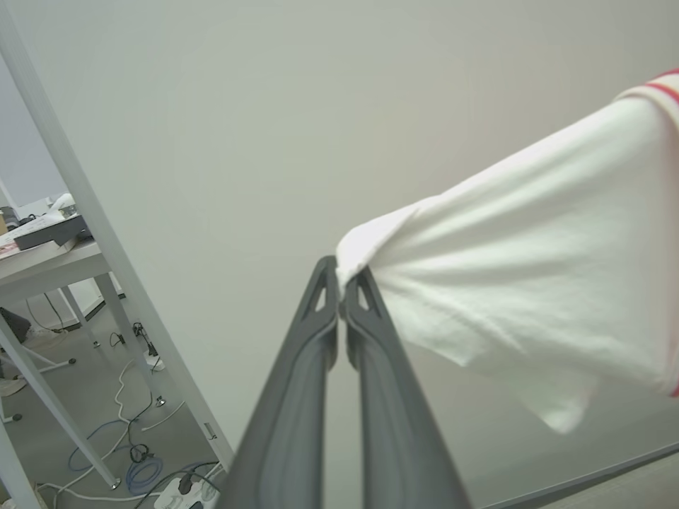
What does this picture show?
A gray two-fingered gripper holds a white cloth with red stripes at its edge in front of a plain pale panel, with a cluttered desk and tangled cables on the floor to the left.
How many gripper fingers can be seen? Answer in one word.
Two
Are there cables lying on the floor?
Yes, on the left side.
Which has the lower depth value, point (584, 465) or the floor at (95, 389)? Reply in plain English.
Point (584, 465) is nearer the lens.
